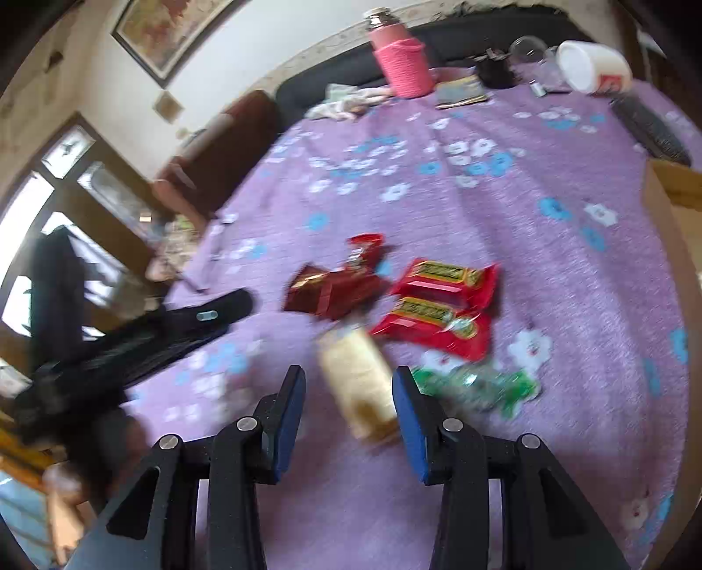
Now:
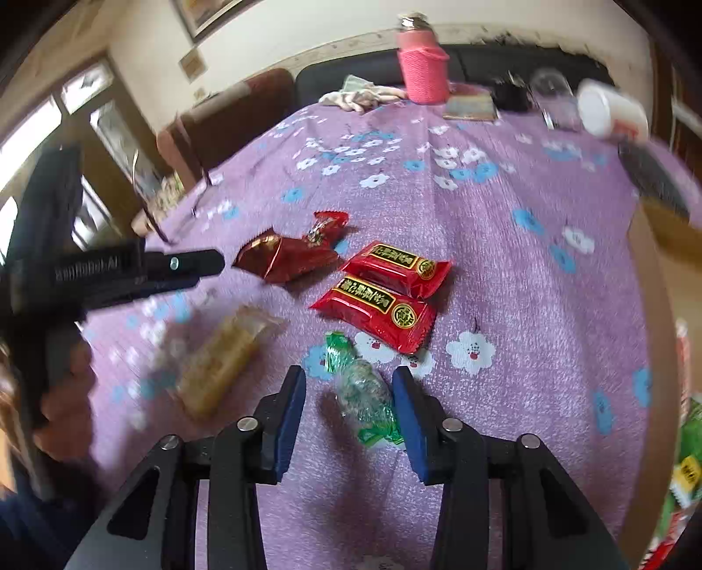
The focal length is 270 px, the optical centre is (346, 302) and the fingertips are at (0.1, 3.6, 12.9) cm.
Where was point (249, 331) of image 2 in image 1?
[315, 368]
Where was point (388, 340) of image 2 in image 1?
[456, 353]
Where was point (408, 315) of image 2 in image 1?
[468, 326]
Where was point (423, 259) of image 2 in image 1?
[472, 269]
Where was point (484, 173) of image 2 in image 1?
[500, 165]
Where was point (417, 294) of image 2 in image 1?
[473, 305]
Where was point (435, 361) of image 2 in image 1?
[502, 364]
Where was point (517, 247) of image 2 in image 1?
[552, 239]
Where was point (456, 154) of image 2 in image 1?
[465, 147]
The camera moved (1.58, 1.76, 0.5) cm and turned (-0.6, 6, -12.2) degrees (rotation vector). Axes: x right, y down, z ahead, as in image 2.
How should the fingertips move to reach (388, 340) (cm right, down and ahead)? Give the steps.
In image 1: (456, 353)
Lens distortion: too large to triangulate
Depth ≈ 13.4 cm
Right of the camera = (x − centre x) × depth / focal length = (388 − 346) × 13.4 / 270 = 2.1 cm
Down from the camera = (y − centre y) × depth / focal length = (340 − 302) × 13.4 / 270 = 1.9 cm
From the fingertips = (right, down, depth) − fingertips = (2.1, 1.9, 13.4) − (0.1, 3.6, 12.9) = (2.0, -1.7, 0.5) cm
Would closing now pinch that exact spot? maybe
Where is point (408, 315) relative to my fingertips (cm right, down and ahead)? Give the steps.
In image 1: (468, 326)
Lens distortion: too large to triangulate
Depth ≈ 13.7 cm
Right of the camera = (x − centre x) × depth / focal length = (408 − 346) × 13.7 / 270 = 3.1 cm
Down from the camera = (y − centre y) × depth / focal length = (315 − 302) × 13.7 / 270 = 0.7 cm
From the fingertips = (right, down, depth) − fingertips = (3.1, 0.7, 13.7) − (0.1, 3.6, 12.9) = (3.0, -2.9, 0.8) cm
Would closing now pinch that exact spot? no
